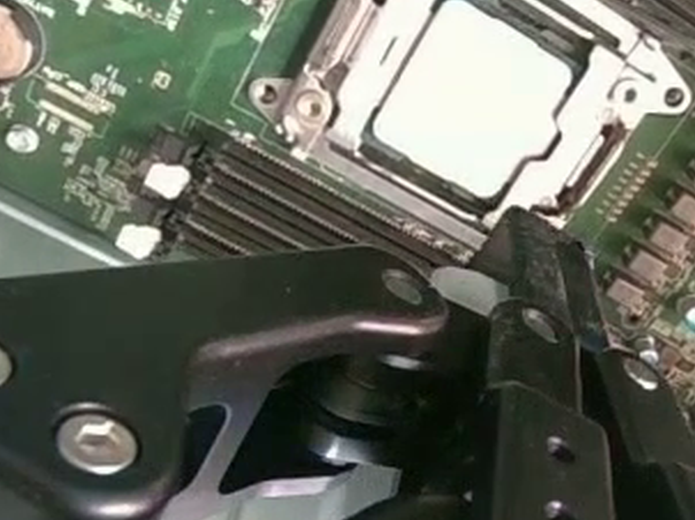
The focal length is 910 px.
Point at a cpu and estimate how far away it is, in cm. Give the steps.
Position in the image: (472, 97)
Endpoints: (436, 175), (520, 32)
Apparent size = sqrt((520 - 436)**2 + (175 - 32)**2) = 166 px
Physical size ~ 4.4 cm
Depth = focal length * physical size / apparent size = 910 * 4.4 / 166 = 24.1 cm
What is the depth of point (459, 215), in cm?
26.0
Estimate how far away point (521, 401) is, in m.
0.097
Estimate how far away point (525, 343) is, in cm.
12.0
